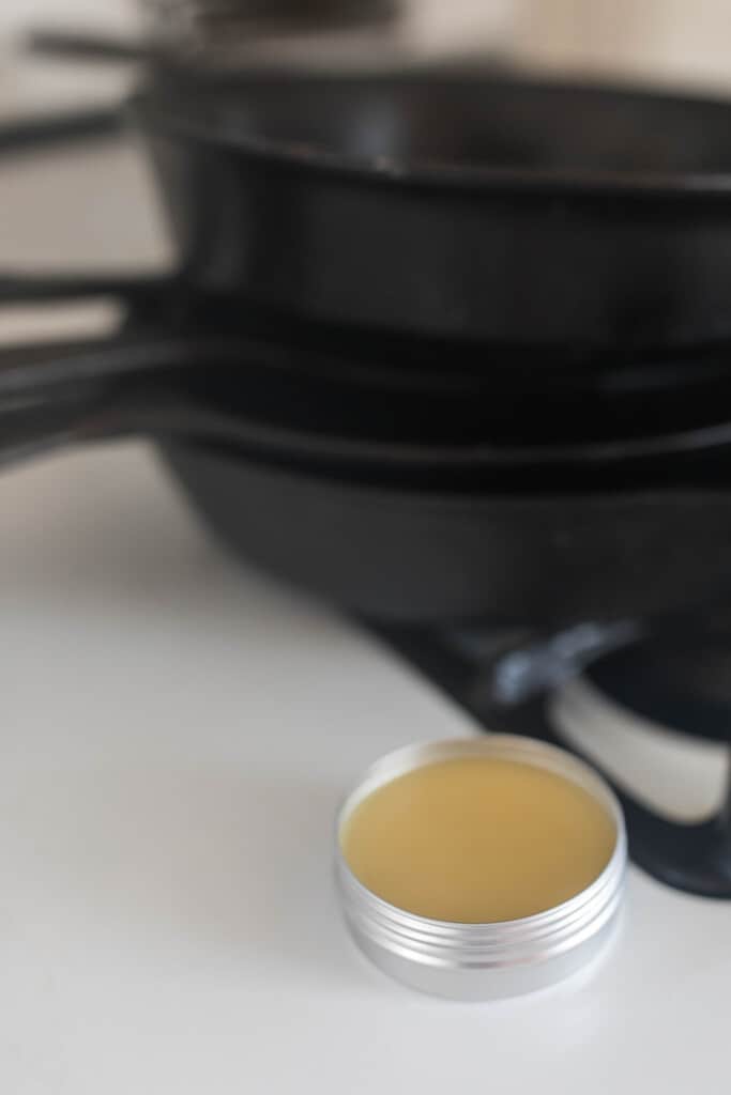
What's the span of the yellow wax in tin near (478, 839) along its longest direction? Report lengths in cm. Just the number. 6.6
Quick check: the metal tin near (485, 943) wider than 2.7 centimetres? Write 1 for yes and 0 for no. 1
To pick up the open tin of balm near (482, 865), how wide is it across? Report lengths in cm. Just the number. 6.8
